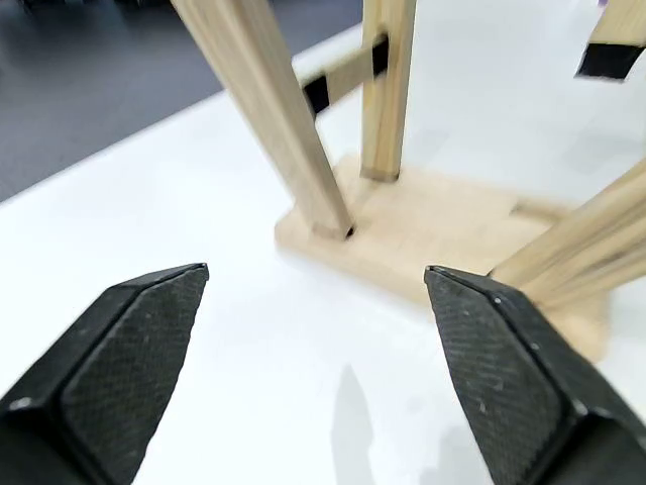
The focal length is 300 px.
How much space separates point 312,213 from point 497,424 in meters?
0.190

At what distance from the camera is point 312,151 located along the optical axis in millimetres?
178

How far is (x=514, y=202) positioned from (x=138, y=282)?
10.83 inches

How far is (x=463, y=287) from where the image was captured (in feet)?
0.248

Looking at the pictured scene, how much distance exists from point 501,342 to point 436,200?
0.224m

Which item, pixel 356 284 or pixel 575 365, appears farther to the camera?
pixel 356 284

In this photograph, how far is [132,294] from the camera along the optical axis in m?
0.067

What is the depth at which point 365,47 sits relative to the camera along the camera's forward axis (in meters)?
0.201

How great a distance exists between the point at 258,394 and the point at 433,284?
15.3 centimetres

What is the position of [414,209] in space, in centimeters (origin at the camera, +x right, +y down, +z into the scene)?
(7.8, -4.3, 26.2)

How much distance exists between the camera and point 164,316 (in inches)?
2.94

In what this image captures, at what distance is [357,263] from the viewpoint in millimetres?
238

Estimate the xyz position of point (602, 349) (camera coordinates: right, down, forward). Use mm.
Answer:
(162, 52, 178)

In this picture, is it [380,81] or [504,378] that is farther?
[380,81]

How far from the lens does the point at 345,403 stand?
0.192m

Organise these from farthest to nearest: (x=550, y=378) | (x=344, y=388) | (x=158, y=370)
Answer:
(x=344, y=388), (x=158, y=370), (x=550, y=378)

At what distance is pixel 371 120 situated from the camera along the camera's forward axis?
0.846 feet
